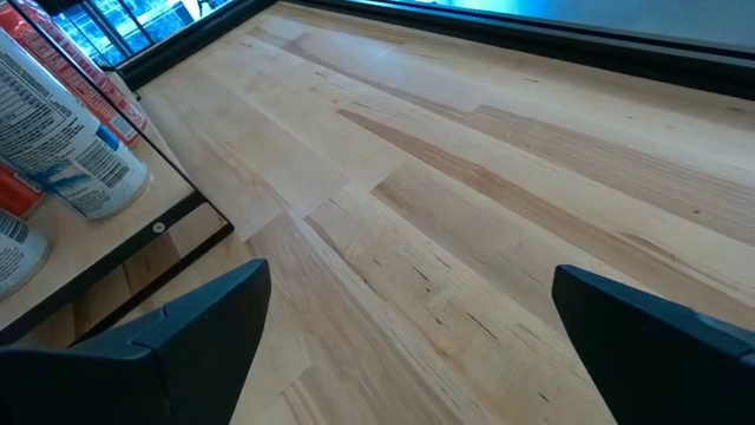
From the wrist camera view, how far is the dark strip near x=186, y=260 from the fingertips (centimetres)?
around 24.3 centimetres

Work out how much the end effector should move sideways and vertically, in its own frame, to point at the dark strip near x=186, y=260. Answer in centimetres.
left 16.0 centimetres, then down 7.9 centimetres

